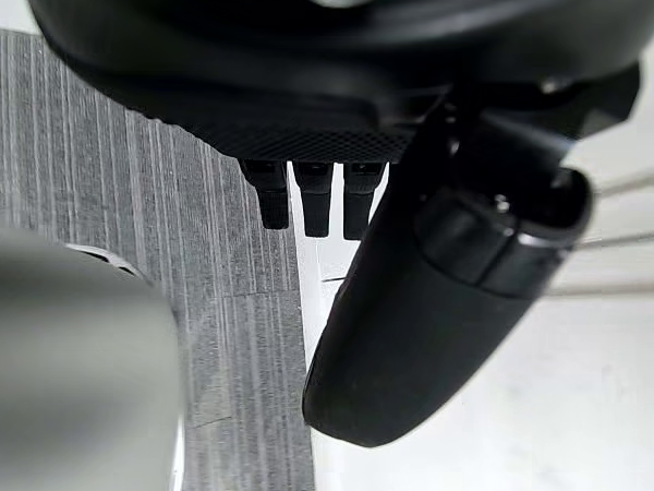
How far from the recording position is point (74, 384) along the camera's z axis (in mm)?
175

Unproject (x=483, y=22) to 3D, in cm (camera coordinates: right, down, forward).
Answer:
(1.8, -2.6, 3.9)

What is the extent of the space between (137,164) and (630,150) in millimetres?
618

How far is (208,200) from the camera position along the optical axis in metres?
0.598

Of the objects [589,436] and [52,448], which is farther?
[589,436]

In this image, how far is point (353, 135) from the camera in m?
0.069

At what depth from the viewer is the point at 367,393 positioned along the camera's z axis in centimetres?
6.3

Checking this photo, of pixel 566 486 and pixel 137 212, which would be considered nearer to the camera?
pixel 566 486

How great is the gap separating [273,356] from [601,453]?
0.494m

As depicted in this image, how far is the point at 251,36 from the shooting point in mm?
42

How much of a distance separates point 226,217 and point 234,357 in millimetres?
252

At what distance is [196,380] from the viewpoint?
1.775ft

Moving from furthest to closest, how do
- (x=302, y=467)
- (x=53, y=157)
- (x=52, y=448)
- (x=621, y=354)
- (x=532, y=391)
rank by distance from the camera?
(x=302, y=467) > (x=53, y=157) > (x=532, y=391) > (x=621, y=354) > (x=52, y=448)

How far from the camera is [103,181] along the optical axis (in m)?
0.529

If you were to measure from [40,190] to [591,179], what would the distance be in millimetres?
657

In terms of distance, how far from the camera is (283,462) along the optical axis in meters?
0.581

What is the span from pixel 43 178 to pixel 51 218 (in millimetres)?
61

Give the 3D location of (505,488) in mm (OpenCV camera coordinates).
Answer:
(158, 215, 270)

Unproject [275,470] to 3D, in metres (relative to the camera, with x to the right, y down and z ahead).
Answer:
(-0.093, 0.408, 0.572)

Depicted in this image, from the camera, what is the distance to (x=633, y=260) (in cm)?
19.3

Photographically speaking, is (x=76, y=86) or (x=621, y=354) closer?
(x=621, y=354)

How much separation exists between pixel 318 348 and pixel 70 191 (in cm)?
59.3

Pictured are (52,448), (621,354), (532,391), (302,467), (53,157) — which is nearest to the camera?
(52,448)
